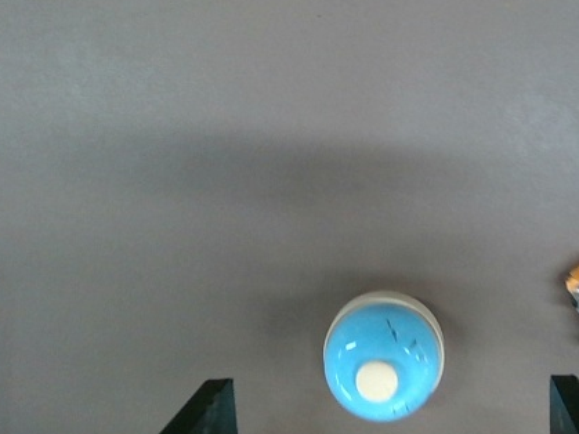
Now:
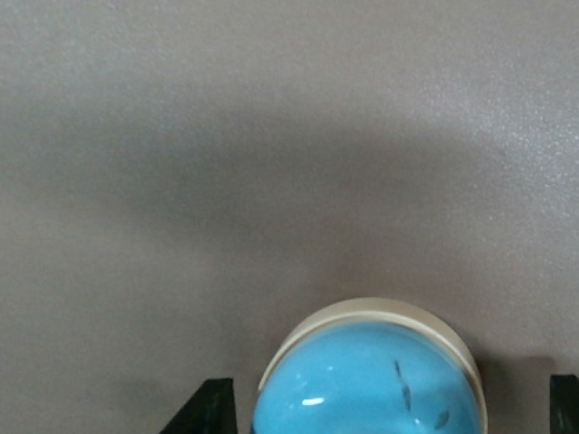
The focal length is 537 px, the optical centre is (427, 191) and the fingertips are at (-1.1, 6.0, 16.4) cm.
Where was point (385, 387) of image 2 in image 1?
[384, 334]
